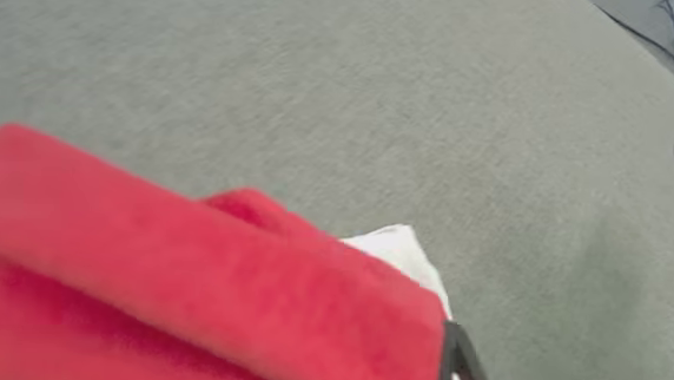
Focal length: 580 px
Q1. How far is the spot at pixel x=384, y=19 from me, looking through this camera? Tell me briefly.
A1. It's about 33.1cm away.

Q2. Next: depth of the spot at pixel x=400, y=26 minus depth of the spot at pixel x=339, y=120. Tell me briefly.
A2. 5.3cm, approximately.

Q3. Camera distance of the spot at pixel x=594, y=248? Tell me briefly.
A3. Looks like 29.8cm.

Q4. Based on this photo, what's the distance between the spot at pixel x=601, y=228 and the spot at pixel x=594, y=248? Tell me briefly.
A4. Close to 1.6cm.

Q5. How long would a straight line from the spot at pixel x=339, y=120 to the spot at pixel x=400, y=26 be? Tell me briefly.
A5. Approximately 8.6cm.

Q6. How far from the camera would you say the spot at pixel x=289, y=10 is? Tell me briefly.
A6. The spot at pixel x=289, y=10 sits about 31.0cm away.

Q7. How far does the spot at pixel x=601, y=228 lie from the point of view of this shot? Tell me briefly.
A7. Roughly 30.7cm from the viewpoint.

